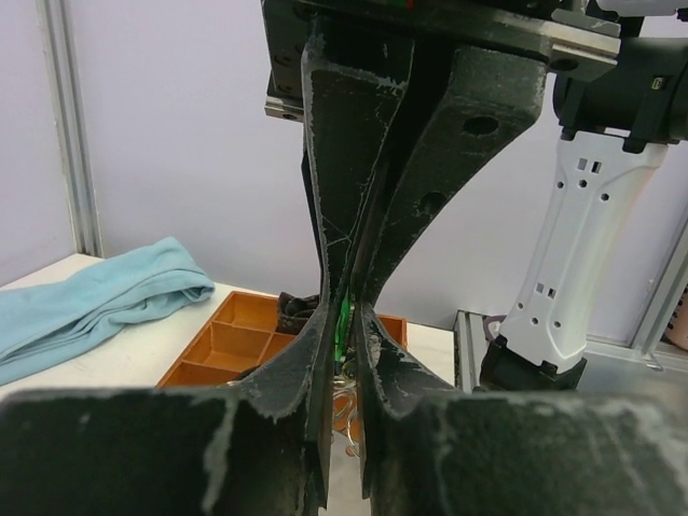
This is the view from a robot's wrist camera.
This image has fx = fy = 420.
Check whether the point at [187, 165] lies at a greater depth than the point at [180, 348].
Yes.

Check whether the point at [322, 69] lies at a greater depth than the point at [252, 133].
No.

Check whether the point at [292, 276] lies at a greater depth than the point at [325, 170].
Yes.

